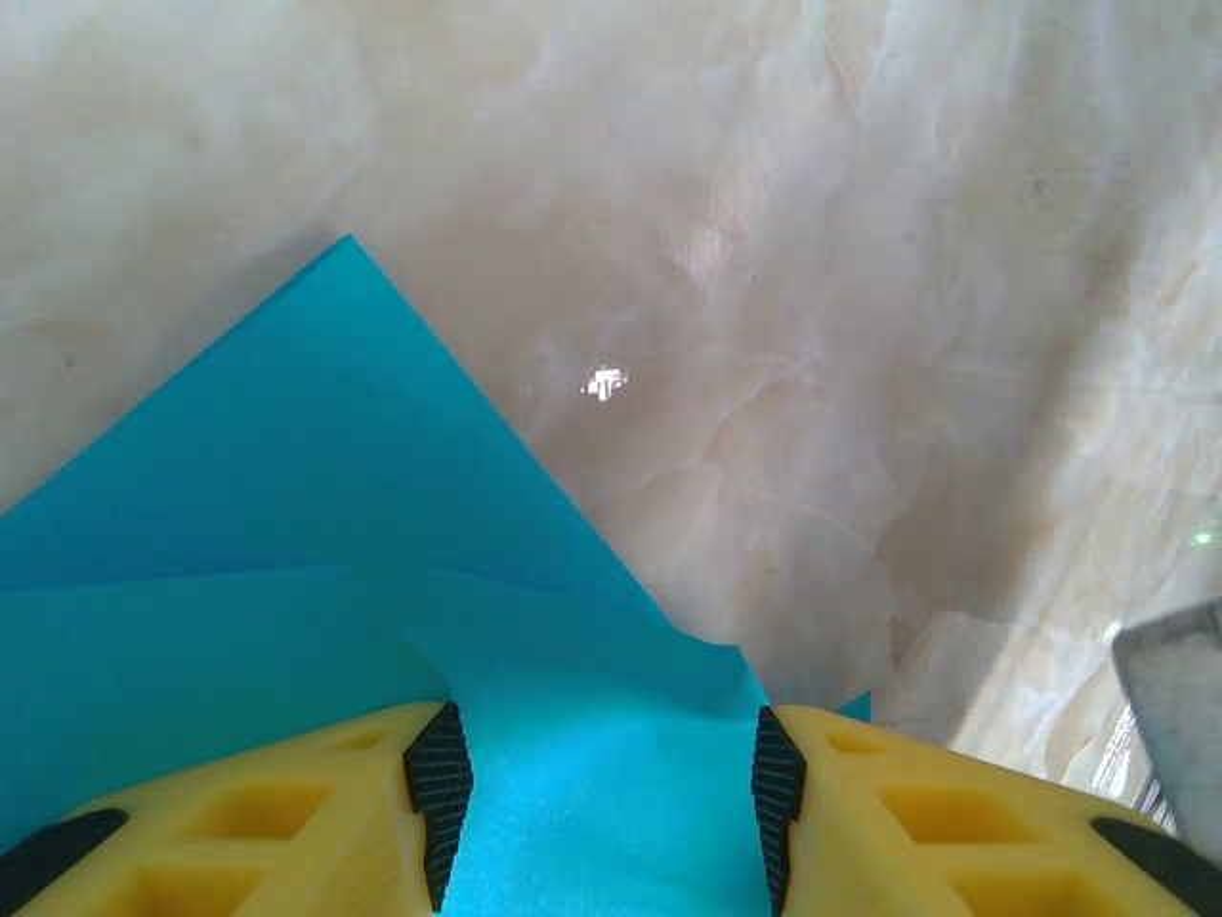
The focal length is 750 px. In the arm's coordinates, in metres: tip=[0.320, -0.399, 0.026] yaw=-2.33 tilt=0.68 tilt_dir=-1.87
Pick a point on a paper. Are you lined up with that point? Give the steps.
Paper: at (287, 535)
Going straight down, the gripper lands at: (568, 712)
Error right in the image: about -0.033 m
Error up in the image: about 0.029 m
Image right, in the arm's axes = (cos(yaw), sin(yaw)) = (cos(-2.33), sin(-2.33)) = (-0.688, -0.725)
Image up, in the arm's axes = (-sin(yaw), cos(yaw)) = (0.725, -0.688)
Move = error right * image right + error up * image up = -0.033 * (-0.688, -0.725) + 0.029 * (0.725, -0.688) = (0.044, 0.004) m
Goal = tip + move = (0.320, -0.399) + (0.044, 0.004) = (0.364, -0.395) m
Length of the move = sqrt(0.044^2 + 0.004^2) = 0.044 m
Lined up (within 0.02 m)? 0.044 >= 0.02, so no
